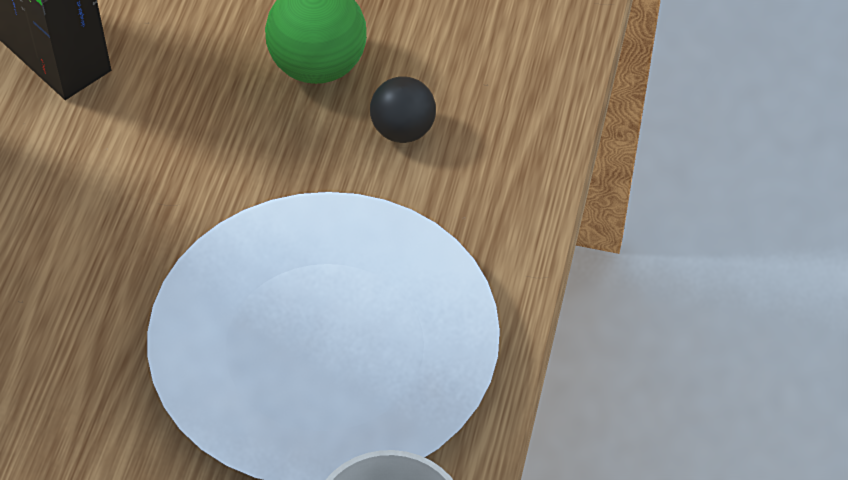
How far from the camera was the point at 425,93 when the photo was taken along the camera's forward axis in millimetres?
1126

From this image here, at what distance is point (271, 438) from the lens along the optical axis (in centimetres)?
100.8

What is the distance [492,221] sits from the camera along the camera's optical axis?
1112mm

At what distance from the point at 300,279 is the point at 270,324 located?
3.7 centimetres

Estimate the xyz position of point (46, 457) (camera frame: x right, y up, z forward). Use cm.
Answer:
(-21.6, -12.4, 101.1)

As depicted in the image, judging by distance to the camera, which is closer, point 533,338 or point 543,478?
point 533,338

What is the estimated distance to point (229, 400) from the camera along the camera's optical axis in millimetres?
1026

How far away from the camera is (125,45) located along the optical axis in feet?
3.935

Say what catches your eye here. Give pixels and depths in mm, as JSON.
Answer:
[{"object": "ball", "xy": [315, 38], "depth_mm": 1129}]

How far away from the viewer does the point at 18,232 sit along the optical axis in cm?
110.6

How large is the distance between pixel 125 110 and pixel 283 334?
21.1 centimetres

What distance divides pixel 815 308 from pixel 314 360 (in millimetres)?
896

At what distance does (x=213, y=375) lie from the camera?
1.035 metres

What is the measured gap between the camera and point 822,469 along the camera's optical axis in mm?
1701

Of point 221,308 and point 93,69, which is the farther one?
point 93,69

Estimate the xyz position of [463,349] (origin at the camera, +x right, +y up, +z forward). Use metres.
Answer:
(0.023, -0.064, 1.040)

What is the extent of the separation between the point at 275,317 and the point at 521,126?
217 mm

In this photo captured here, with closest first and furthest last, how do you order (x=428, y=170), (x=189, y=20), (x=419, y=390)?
(x=419, y=390), (x=428, y=170), (x=189, y=20)
